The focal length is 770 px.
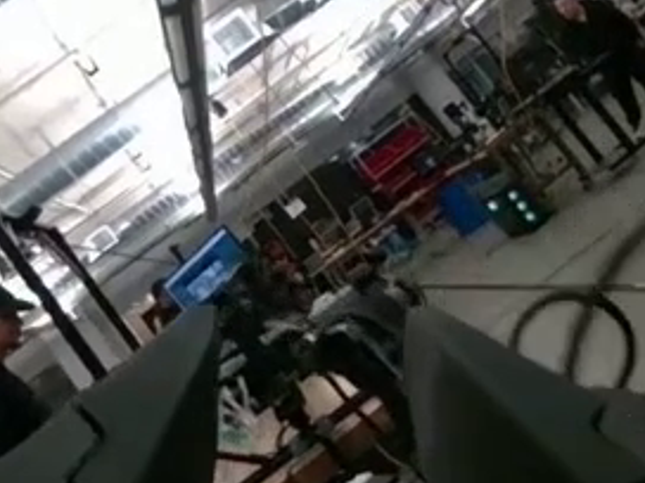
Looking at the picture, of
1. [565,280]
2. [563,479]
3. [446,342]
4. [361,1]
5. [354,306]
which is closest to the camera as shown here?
[563,479]

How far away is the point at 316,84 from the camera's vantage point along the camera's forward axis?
539.9cm

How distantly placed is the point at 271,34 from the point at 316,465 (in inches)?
156.43

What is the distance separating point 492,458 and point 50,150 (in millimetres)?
5362

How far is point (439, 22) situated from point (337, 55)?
0.75 metres

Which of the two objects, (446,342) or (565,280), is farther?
(565,280)

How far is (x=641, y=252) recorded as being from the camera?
14.570 feet

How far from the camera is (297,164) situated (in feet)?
17.94

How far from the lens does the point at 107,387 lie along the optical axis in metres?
0.08

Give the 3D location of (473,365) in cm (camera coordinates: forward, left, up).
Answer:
(8.8, -1.6, -1.4)

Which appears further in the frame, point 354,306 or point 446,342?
point 354,306

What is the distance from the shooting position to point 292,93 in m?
5.39

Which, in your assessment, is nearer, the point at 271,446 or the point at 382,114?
the point at 271,446

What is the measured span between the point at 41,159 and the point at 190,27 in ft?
7.25

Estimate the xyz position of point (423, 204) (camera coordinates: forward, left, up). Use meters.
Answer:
(5.630, -0.708, 0.269)

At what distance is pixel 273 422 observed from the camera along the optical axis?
7.709ft

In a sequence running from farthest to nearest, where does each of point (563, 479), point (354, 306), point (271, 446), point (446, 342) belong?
point (271, 446) → point (354, 306) → point (446, 342) → point (563, 479)

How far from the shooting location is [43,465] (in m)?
0.06

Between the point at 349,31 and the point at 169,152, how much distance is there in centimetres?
151.6

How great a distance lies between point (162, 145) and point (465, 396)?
17.378 ft

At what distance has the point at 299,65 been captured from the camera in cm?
537.5

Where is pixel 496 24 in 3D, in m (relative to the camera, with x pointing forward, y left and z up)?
(5.465, -1.205, 1.521)

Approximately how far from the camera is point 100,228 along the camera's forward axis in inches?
204.38
